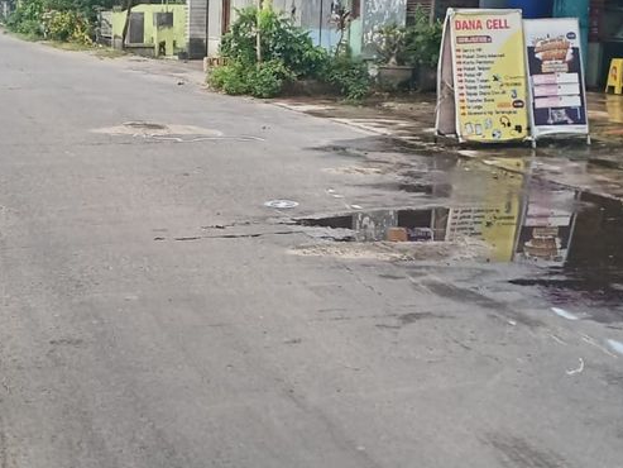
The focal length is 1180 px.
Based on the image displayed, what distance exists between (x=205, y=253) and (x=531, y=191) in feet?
11.3

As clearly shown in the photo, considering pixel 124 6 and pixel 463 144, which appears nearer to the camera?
pixel 463 144

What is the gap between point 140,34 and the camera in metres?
36.1

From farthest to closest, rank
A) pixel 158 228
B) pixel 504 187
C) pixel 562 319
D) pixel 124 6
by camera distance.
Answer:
pixel 124 6 > pixel 504 187 > pixel 158 228 > pixel 562 319

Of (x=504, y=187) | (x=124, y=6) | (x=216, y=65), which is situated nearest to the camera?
(x=504, y=187)

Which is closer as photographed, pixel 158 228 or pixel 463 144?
pixel 158 228

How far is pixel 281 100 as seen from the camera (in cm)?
1748

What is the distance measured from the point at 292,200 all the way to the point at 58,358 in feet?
13.3

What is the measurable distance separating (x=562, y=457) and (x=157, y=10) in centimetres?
3049

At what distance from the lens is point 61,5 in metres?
41.0

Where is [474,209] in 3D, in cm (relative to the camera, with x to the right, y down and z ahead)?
(116, -18, 873)

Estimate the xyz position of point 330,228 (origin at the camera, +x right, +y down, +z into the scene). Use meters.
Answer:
(0.12, -0.04, 7.85)

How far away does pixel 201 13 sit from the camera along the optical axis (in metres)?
30.7

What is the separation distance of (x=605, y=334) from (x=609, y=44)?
1303 centimetres

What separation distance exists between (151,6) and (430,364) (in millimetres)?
30492

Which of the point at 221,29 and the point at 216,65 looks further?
the point at 221,29

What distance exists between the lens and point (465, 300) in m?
6.16

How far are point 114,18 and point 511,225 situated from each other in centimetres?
3074

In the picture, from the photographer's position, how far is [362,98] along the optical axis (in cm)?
1724

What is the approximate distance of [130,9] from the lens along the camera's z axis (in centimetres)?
3572

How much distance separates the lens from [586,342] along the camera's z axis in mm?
5493

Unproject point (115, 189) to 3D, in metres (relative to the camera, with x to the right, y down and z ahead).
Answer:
(-1.53, -0.35, 9.09)

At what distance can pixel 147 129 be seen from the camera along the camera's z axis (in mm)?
12944
